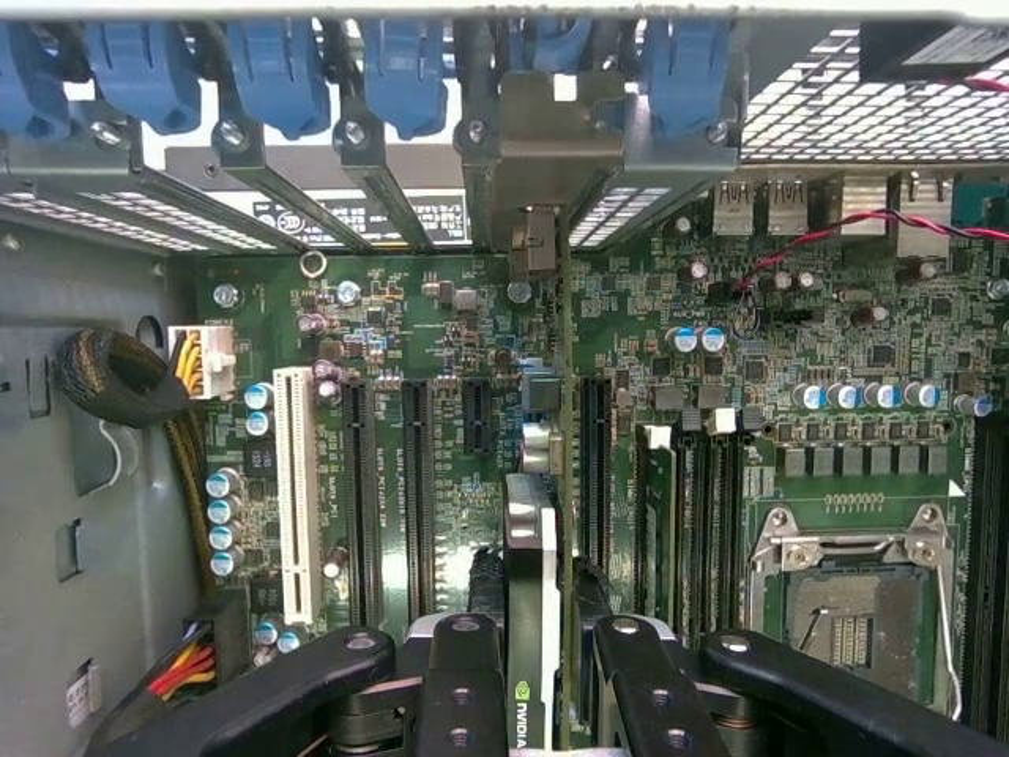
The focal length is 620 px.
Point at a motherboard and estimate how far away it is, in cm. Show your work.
Pixel: (768, 445)
Endpoints: (208, 412), (971, 468)
Span in the image = sqrt((971 - 208)**2 + (468 - 412)**2) = 765 px
Physical span ~ 27.3 cm
Distance from the camera = focal length * physical span / span in the image = 620 * 27.3 / 765 = 22.1 cm
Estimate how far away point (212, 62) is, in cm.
9.6
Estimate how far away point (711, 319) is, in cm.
21.7
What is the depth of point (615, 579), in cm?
22.1
